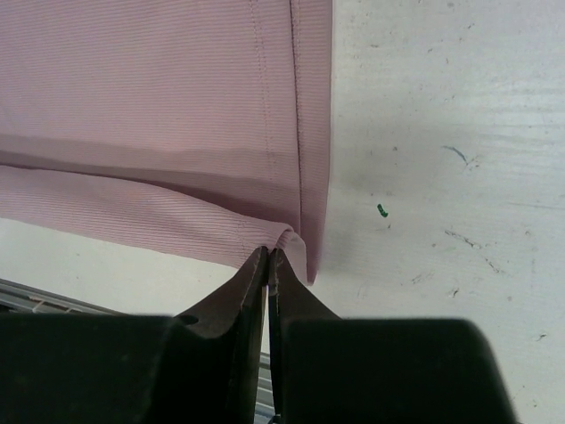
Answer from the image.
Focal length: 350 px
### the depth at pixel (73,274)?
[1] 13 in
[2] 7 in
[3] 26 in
[1] 13 in

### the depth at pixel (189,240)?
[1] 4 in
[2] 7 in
[2] 7 in

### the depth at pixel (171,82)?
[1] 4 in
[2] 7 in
[2] 7 in

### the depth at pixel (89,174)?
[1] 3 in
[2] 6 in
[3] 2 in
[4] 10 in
[4] 10 in

